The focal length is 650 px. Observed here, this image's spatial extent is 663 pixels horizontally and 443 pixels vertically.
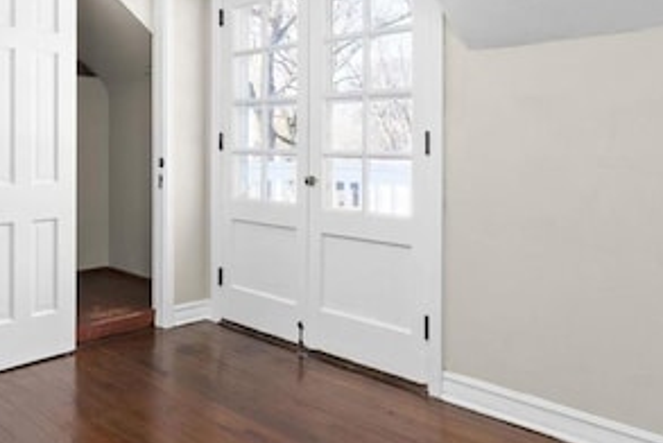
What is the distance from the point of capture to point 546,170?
107 inches

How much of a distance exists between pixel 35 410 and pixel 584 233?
7.26 ft

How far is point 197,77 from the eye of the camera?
3.82 m

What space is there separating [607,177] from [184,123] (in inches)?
86.8

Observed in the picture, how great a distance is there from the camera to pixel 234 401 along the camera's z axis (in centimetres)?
284

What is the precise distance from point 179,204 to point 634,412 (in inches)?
92.2

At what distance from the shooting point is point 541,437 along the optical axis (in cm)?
278

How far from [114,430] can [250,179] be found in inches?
68.6

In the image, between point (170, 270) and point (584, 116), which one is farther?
point (170, 270)

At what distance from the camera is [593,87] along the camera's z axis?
8.49 feet

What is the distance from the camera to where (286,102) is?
355 centimetres

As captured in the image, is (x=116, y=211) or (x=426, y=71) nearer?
(x=426, y=71)

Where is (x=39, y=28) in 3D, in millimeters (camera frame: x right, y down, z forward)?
(-1423, -942, 2890)

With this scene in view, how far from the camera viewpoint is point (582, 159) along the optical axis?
2640 mm

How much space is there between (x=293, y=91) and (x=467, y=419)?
1.74 meters

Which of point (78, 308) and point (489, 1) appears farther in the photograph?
point (78, 308)

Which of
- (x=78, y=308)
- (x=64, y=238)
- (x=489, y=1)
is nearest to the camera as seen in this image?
(x=489, y=1)

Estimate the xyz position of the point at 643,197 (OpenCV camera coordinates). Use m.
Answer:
(1.02, -0.11, 2.54)

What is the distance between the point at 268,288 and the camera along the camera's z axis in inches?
148

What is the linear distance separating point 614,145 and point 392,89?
0.94 meters

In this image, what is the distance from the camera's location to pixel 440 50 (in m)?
2.91

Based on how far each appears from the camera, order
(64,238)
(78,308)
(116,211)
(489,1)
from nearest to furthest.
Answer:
1. (489,1)
2. (64,238)
3. (78,308)
4. (116,211)

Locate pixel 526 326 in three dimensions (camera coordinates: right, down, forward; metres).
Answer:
(0.71, 0.38, 2.84)
